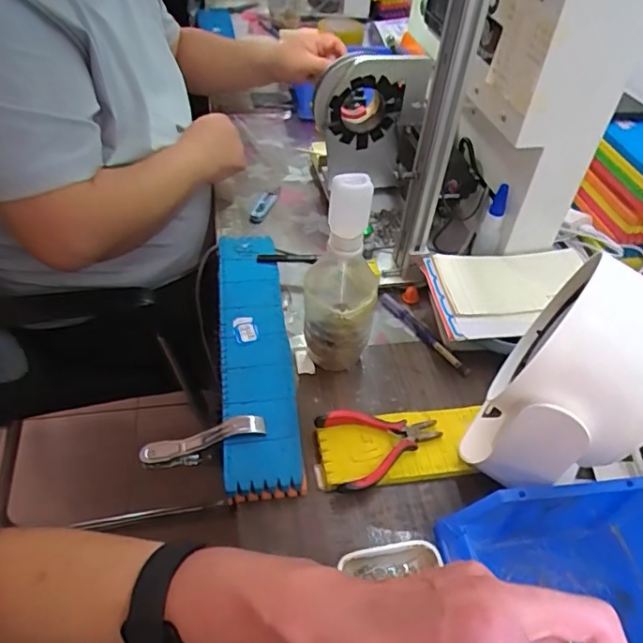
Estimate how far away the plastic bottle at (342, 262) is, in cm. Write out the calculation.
Edge pixels: (341, 174), (340, 371)
Real size across the view ≈ 19.2 cm
Apparent size = √((341 - 340)² + (371 - 174)²) = 197 px
Focal length ≈ 540 px
Distance from the camera = focal length · real size / apparent size = 540 · 19.2 / 197 = 52.6 cm
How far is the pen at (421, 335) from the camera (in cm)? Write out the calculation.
Edge pixels: (380, 293), (468, 373)
Real size across the view ≈ 14.0 cm
Apparent size = √((468 - 380)² + (373 - 293)²) = 119 px
Distance from the camera = focal length · real size / apparent size = 540 · 14.0 / 119 = 63.5 cm
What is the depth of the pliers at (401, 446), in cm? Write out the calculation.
Edge pixels: (316, 436), (441, 436)
Real size across the view ≈ 11.8 cm
Apparent size = 441 - 316 = 125 px
Distance from the camera = focal length · real size / apparent size = 540 · 11.8 / 125 = 51.0 cm
